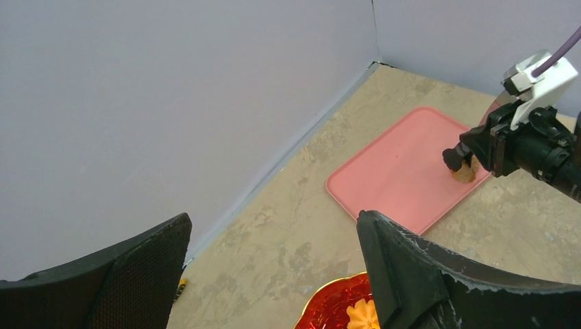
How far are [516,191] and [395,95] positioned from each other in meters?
0.340

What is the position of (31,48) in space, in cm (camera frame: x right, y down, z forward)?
(-33.8, -15.3, 37.4)

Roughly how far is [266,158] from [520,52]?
1.888ft

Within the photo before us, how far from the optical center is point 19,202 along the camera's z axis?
431mm

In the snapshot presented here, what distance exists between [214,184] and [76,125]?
280 mm

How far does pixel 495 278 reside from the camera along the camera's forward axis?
0.218ft

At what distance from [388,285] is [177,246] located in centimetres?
8.7

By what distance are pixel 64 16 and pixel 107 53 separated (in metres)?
0.062

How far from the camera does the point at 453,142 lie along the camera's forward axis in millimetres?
609

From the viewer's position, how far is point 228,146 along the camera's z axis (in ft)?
2.080

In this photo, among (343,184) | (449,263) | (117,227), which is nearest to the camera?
(449,263)

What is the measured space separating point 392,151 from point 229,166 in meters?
0.359

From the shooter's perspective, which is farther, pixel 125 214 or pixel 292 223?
pixel 292 223

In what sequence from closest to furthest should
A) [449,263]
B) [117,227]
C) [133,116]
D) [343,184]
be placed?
[449,263], [133,116], [117,227], [343,184]

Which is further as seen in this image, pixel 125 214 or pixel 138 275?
pixel 125 214

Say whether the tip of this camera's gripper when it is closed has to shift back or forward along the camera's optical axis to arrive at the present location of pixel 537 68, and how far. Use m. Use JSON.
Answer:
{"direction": "forward", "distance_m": 0.154}

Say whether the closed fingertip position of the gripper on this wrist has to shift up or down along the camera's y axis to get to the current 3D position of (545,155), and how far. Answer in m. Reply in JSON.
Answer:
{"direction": "up", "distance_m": 0.037}

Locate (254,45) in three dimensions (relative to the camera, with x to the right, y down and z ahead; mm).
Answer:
(-80, -240, 578)

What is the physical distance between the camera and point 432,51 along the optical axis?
2.348ft

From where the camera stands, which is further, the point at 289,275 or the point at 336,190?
the point at 336,190

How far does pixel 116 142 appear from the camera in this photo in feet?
1.595

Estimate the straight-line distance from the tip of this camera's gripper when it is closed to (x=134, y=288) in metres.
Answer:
0.073

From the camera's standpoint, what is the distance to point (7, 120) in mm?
387

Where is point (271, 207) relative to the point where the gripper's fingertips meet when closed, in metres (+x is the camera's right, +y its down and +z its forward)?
(-0.045, 0.066, 0.522)

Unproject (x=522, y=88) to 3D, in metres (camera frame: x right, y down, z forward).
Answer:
(0.244, -0.085, 0.312)

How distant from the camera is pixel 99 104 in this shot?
0.448 meters

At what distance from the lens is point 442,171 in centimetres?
57.9
